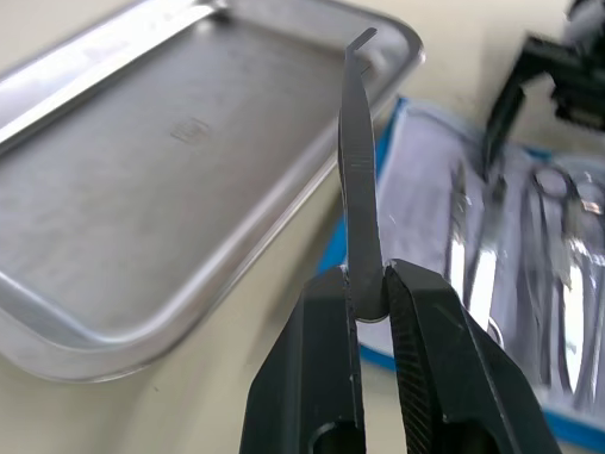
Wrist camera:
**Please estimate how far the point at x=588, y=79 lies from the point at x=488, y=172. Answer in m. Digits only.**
0.070

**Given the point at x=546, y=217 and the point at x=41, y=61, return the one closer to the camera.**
point at x=546, y=217

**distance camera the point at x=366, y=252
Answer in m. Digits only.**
0.105

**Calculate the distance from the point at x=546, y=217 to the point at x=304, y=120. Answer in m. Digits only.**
0.145

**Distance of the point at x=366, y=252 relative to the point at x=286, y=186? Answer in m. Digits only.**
0.146

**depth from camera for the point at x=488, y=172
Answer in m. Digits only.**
0.243

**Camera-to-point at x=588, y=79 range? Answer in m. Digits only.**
0.236

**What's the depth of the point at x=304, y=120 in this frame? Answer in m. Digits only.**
0.282

